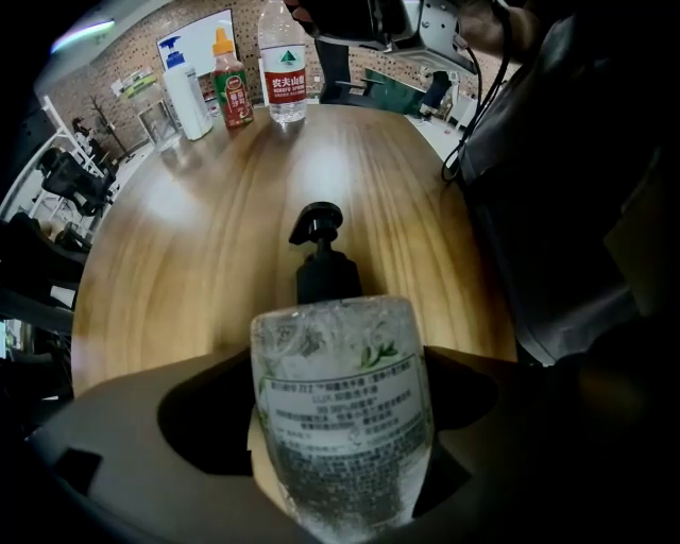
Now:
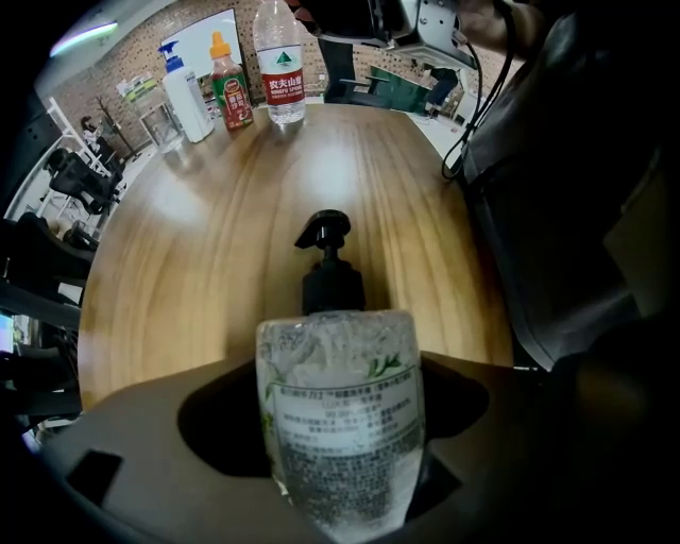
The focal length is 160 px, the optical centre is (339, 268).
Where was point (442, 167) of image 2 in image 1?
[442, 168]
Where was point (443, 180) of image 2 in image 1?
[442, 181]
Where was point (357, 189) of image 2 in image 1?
[363, 188]
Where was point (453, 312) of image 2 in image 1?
[460, 308]
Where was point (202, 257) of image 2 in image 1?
[204, 256]
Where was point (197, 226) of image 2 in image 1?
[197, 224]
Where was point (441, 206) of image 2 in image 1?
[443, 205]
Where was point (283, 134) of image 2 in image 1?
[284, 133]
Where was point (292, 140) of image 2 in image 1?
[295, 139]
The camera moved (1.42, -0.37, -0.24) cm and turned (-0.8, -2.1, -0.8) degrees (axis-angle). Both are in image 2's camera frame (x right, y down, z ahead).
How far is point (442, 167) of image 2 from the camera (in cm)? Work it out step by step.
Match in image 1: (442, 168)
Lens distortion: too large to triangulate
Depth ~ 20.9 cm
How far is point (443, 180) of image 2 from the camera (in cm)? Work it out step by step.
Match in image 1: (442, 181)
Lens distortion: too large to triangulate
Depth ~ 19.8 cm
